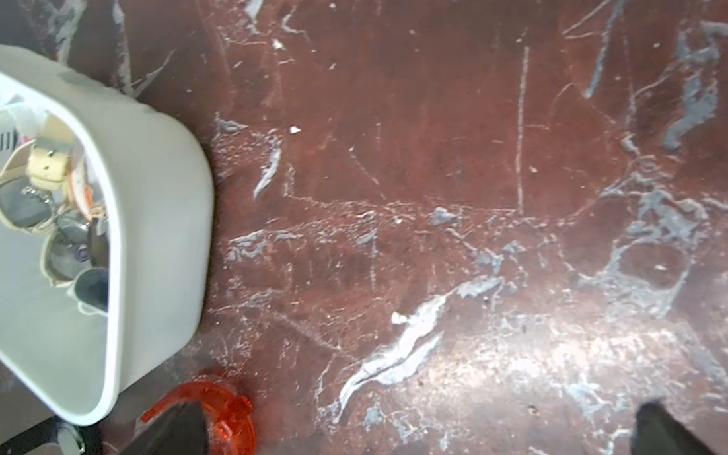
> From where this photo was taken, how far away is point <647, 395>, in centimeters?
Looks like 16.6 centimeters.
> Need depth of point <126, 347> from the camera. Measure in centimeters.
23.6 centimeters or so.
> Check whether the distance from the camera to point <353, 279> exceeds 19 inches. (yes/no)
No.
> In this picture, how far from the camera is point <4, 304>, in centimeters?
Roughly 33.0 centimeters.
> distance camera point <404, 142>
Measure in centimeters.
Its depth is about 19.4 centimeters.
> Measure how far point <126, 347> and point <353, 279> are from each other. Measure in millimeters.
Roughly 112 millimeters in a straight line.
